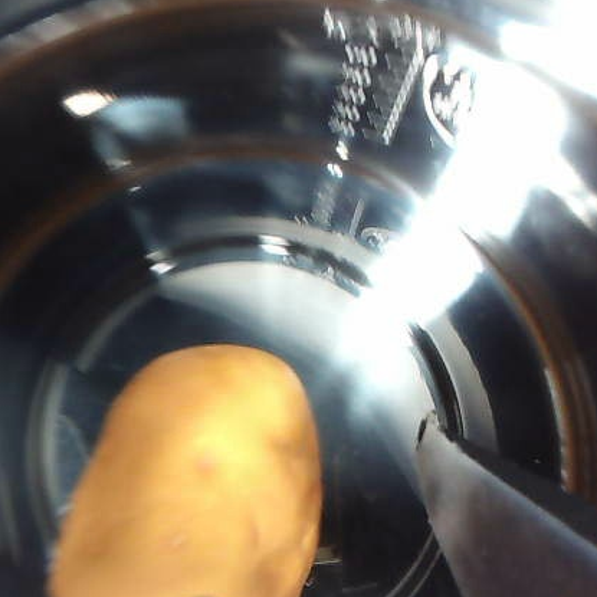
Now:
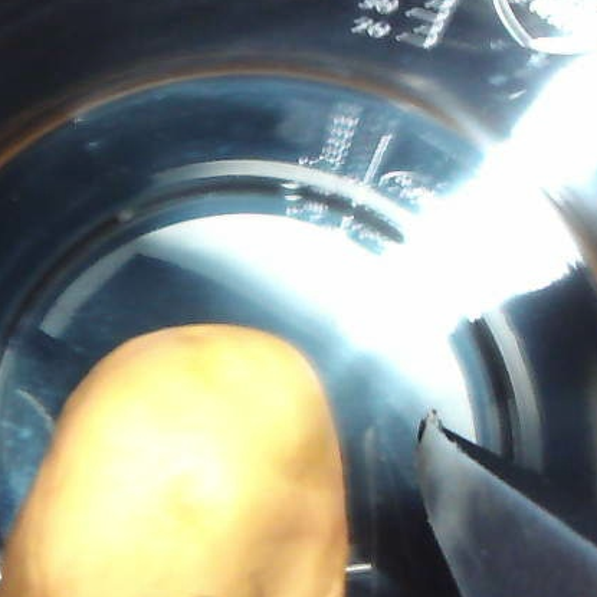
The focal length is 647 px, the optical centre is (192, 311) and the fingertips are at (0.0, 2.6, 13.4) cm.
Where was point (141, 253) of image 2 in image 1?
[165, 294]
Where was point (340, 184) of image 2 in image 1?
[326, 240]
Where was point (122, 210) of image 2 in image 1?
[157, 262]
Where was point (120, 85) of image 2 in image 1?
[160, 160]
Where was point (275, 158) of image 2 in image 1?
[275, 219]
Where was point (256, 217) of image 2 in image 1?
[258, 265]
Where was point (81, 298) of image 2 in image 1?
[117, 328]
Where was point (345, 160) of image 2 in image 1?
[331, 220]
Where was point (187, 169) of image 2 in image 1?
[205, 227]
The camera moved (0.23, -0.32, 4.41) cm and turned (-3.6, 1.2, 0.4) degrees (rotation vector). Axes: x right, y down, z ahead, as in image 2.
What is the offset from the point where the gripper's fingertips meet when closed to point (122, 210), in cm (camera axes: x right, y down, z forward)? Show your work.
Match in image 1: (157, 262)
Lens distortion: small
With the camera's turn undone = (157, 262) rotated by (3.6, -1.2, -0.4) degrees = (143, 221)
Parallax in x = 143 - 122 = 21 px
Pixels from centre = 143 - 192 = -49 px
Depth = (focal length · move right - pixels from centre · move ahead) / parallax = (647 · 0.23 - (-49) · 4.41) / 21 = (148.81 - (-216.09)) / 21 = 364.9 / 21 = 17.4 cm
Right of the camera = (x - centre x) · depth / focal length = (122 - 192) · 17.4 / 647 = -1.9 cm
Down from the camera = (y - centre y) · depth / focal length = (210 - 311) · 17.4 / 647 = -2.7 cm
From the fingertips = (right, down, depth) - fingertips = (-1.9, -2.7, 17.4) - (0.0, 2.6, 13.4) = (-1.9, -5.3, 4.0) cm
Between the fingers? no
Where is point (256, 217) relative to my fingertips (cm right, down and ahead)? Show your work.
Match in image 1: (258, 265)
Lens distortion: small, but the parallax is too slight for a reliable depth
Estimated depth ≈ 18.3 cm
Right of the camera = (x - centre x) · depth / focal length = (256 - 192) · 18.3 / 647 = 1.8 cm
Down from the camera = (y - centre y) · depth / focal length = (217 - 311) · 18.3 / 647 = -2.7 cm
From the fingertips = (right, down, depth) - fingertips = (1.8, -2.7, 18.3) - (0.0, 2.6, 13.4) = (1.8, -5.3, 4.9) cm
Between the fingers? no
